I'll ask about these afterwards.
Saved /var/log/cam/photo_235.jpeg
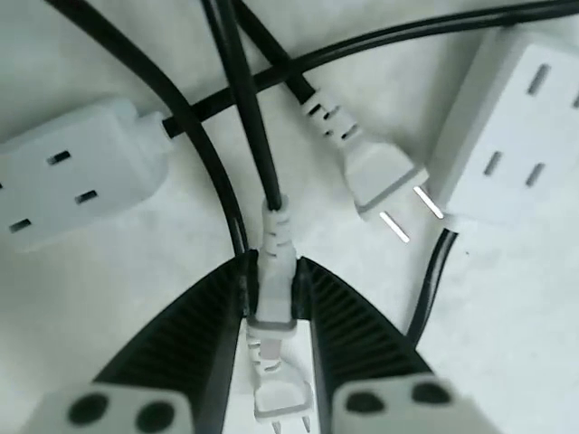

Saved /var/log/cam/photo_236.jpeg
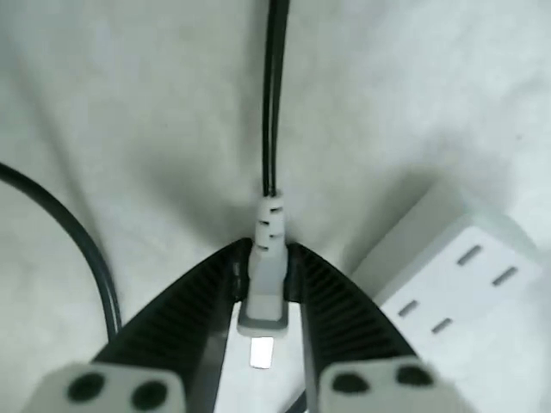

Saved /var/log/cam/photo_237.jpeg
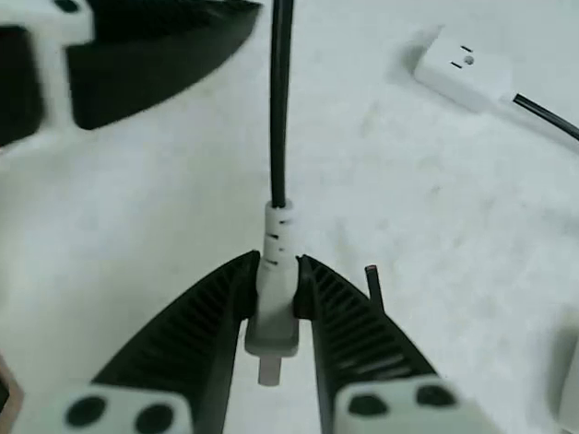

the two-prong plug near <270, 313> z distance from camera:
12.2 centimetres
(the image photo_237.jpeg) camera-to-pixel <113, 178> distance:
24.0 centimetres
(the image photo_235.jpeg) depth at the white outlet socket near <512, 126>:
10.9 centimetres
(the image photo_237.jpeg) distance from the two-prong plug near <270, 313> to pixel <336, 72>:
19.3 centimetres
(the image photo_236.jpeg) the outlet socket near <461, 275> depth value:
10.6 centimetres
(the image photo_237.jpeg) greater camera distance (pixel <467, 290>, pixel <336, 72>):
Pixel <336, 72>
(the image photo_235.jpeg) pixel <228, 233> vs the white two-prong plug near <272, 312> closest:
The white two-prong plug near <272, 312>
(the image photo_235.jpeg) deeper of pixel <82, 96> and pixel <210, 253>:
Pixel <210, 253>
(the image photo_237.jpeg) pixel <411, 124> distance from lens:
25.6 centimetres
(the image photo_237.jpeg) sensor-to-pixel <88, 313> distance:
21.5 centimetres
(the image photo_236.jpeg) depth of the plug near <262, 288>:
11.7 centimetres
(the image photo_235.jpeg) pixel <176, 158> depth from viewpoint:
13.3 centimetres
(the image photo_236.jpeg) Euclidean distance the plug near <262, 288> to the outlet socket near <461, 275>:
5.6 centimetres
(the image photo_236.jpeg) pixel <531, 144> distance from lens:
10.8 centimetres
